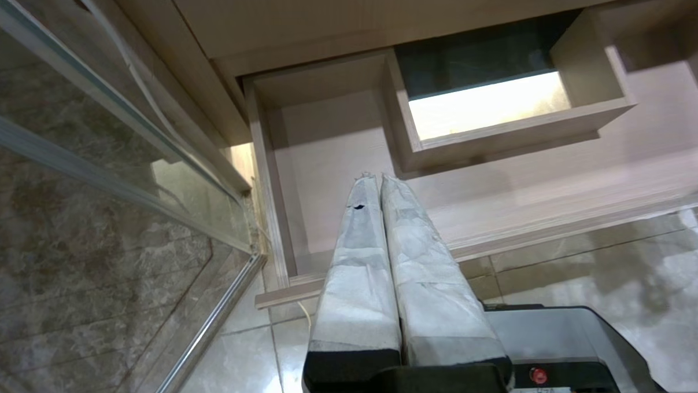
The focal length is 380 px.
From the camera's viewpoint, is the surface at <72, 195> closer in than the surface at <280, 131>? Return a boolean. false
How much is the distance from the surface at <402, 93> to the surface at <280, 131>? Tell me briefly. About 261mm apart.
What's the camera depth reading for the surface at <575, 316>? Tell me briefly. The depth is 692mm.
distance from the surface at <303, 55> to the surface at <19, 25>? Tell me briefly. Best guess: 366mm.
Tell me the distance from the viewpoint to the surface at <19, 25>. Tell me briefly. The camera is 311mm from the surface at <19, 25>.
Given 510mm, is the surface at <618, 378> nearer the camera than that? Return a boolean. false
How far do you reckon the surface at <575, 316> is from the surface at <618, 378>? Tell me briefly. I'd say 123mm.
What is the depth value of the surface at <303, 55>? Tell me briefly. The surface at <303, 55> sits about 606mm away.
